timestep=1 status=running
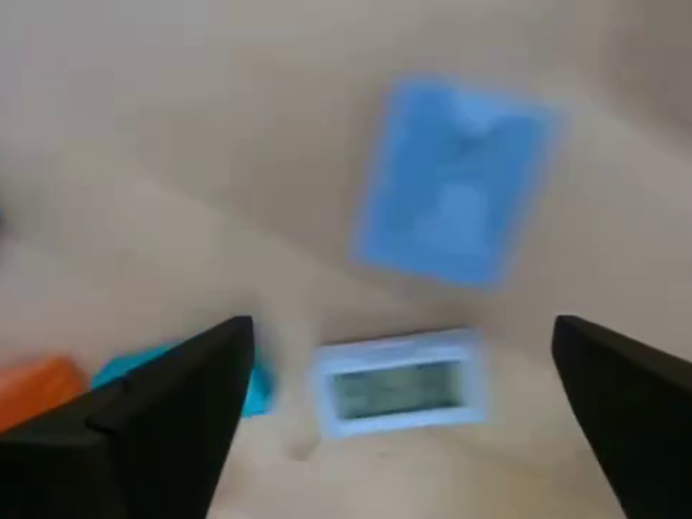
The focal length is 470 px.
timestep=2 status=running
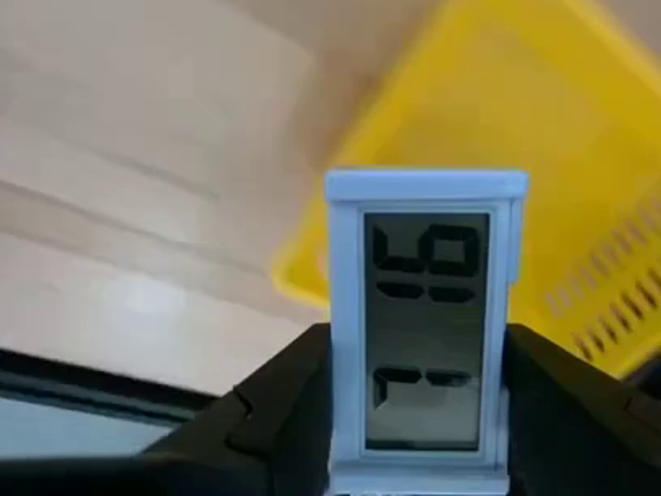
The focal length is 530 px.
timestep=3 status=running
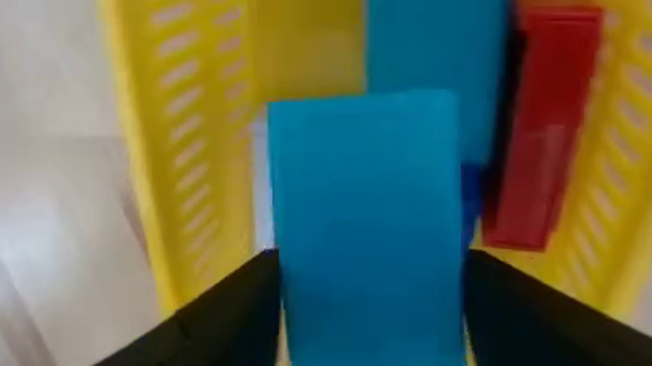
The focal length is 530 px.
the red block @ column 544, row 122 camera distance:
11.9 centimeters
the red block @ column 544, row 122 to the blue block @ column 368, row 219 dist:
5.3 centimeters
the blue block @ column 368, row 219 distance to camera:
9.4 centimeters
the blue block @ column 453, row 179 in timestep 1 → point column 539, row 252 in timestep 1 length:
5.5 centimeters
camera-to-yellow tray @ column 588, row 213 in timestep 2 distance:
22.4 centimeters
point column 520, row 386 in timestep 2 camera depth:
8.8 centimeters
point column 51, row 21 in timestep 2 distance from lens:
17.0 centimeters
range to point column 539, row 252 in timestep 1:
16.2 centimeters
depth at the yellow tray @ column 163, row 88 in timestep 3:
12.7 centimeters
